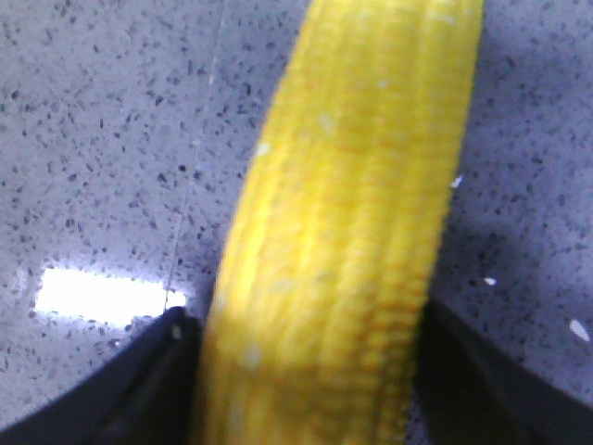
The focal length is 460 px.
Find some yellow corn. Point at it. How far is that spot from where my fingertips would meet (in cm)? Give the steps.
Where the fingertips would meet: at (305, 336), depth ≈ 11.7 cm
Yellow corn: at (308, 359), depth ≈ 9.1 cm
Ahead = object depth - fingertip depth = 9.1 - 11.7 = -2.6 cm
Right of the fingertips ≈ 0.0 cm
Down from the fingertips ≈ -0.2 cm
Straight-line distance = sqrt(ahead^2 + right^2 + down^2) = sqrt((-2.6)^2 + 0.0^2 + (-0.2)^2) = 2.6 cm
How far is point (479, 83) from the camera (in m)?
0.139
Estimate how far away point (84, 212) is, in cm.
13.7
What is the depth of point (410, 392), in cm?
9.4
